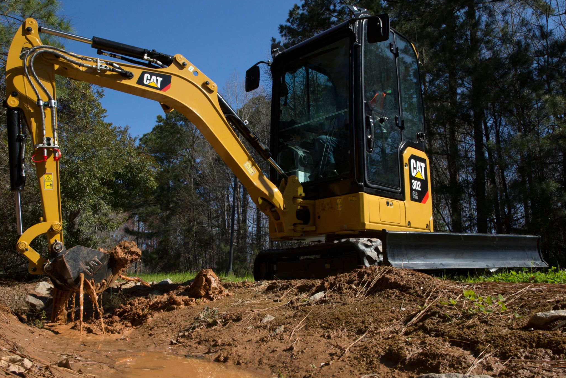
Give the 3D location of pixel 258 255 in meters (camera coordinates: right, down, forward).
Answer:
(-0.37, 1.01, 7.07)

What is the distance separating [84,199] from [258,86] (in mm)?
8081

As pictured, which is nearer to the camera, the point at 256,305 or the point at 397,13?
the point at 256,305

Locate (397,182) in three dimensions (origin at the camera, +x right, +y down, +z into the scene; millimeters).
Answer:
(1506, -85, 6208)

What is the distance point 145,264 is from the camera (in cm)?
2932

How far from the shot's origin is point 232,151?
5982 mm

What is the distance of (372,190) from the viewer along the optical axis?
5806 mm

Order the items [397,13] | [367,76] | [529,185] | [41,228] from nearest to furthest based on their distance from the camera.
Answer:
[41,228], [367,76], [529,185], [397,13]

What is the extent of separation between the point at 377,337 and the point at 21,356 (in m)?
2.34

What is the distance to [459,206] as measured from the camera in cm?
1290

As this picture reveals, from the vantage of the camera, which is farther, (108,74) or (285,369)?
(108,74)

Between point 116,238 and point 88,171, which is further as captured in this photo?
point 116,238

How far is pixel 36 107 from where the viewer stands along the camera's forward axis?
479 cm

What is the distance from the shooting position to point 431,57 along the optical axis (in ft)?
43.9

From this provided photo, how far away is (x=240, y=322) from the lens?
14.6ft

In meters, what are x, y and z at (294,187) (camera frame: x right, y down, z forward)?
(0.15, -0.02, 6.15)

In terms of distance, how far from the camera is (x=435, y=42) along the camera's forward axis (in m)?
13.5

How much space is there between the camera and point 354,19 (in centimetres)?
600

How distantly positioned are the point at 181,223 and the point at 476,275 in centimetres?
2356

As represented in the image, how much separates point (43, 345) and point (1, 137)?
6.97 m

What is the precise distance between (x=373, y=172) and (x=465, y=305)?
8.61 ft

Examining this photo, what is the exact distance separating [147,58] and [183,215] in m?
23.9

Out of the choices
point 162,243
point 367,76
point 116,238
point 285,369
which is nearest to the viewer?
point 285,369
